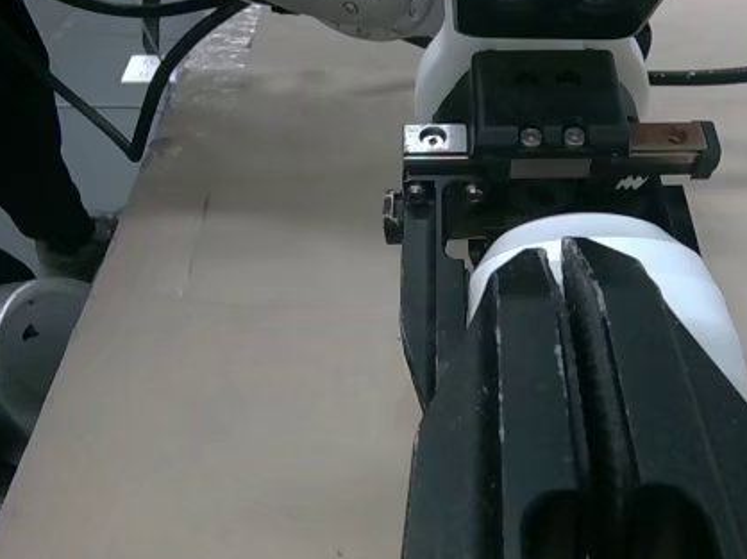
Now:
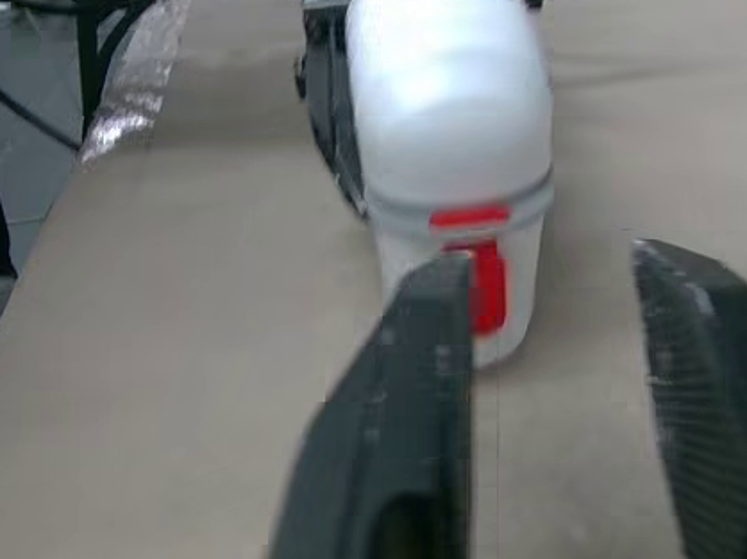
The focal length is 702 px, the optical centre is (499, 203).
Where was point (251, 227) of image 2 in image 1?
[318, 350]
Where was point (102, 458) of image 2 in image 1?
out of view
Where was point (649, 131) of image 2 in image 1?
out of view
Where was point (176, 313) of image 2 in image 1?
[225, 474]
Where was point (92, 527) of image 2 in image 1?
out of view
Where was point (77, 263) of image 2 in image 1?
[117, 373]
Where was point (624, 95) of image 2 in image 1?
out of view
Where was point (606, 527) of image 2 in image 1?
out of view
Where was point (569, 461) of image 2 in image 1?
out of view
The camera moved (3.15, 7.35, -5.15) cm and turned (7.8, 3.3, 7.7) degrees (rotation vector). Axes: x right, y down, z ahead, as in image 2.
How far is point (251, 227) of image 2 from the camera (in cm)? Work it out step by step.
In image 1: (318, 350)
Lens distortion: small
Corrected for the turn = (318, 350) rotated by (-7.8, -3.3, -7.7) degrees = (295, 484)
Parallax in y = 484 − 227 = 257 px
Pixels from centre = 484 − 203 = 281 px
Depth = (focal length × move down − pixels from centre × move ahead) / parallax = (702 × 7.35 − 281 × (-5.15)) / 257 = (5159.7 − (-1447.15)) / 257 = 6606.85 / 257 = 25.7 cm
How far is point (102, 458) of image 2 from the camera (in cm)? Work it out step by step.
In image 1: out of view, so can't triangulate
Depth by eye ≈ 18.6 cm
